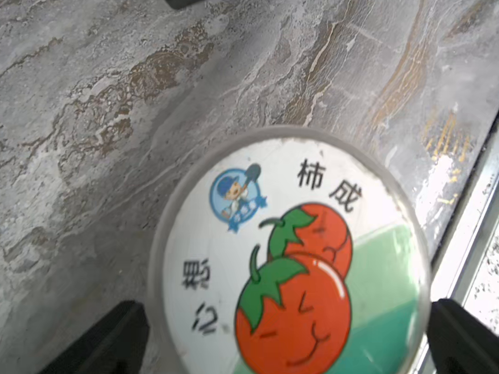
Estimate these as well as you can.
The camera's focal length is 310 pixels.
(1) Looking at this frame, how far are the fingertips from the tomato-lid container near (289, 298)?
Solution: 1.4 cm.
